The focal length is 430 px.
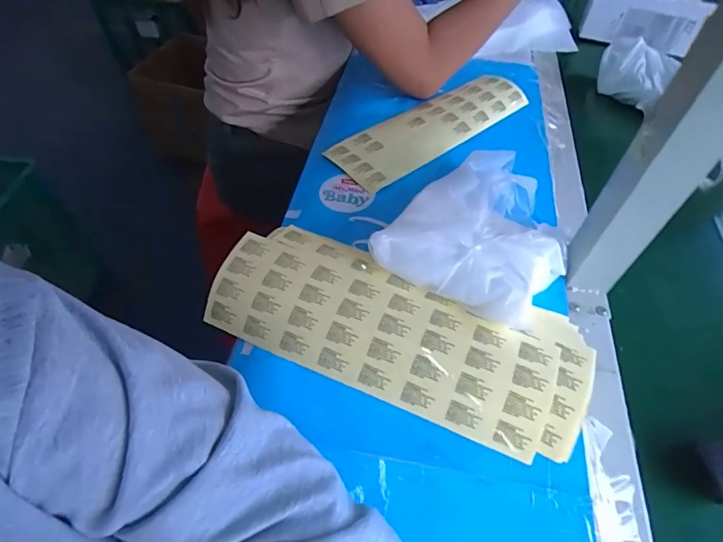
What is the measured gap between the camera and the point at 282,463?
0.235m

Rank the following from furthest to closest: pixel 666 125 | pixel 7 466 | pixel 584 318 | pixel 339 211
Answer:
pixel 339 211
pixel 584 318
pixel 666 125
pixel 7 466

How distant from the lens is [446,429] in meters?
0.331

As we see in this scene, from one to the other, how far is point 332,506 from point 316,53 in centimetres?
58.8

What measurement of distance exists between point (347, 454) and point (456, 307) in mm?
148

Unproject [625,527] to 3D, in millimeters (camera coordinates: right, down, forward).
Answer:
(185, 180, 301)

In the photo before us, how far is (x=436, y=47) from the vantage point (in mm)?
578

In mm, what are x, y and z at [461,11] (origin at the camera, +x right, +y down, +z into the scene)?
(129, -336, 554)

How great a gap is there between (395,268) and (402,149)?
21.4 centimetres

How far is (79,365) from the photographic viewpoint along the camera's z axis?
0.185 meters

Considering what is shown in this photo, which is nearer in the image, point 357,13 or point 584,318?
point 584,318

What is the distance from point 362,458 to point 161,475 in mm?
160

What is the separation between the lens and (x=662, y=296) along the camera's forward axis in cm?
119.5

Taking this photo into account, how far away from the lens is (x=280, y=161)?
2.401ft

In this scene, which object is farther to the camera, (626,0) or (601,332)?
(626,0)

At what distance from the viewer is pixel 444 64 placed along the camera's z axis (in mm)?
602

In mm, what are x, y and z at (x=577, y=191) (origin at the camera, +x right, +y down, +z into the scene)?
(266, -98, 528)

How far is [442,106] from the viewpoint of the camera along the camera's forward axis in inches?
23.23

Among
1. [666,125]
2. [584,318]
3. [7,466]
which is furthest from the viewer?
[584,318]

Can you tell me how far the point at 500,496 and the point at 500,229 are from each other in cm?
22.3

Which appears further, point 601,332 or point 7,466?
point 601,332

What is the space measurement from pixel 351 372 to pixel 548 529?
17.6 centimetres

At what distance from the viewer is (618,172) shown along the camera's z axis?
0.355 meters
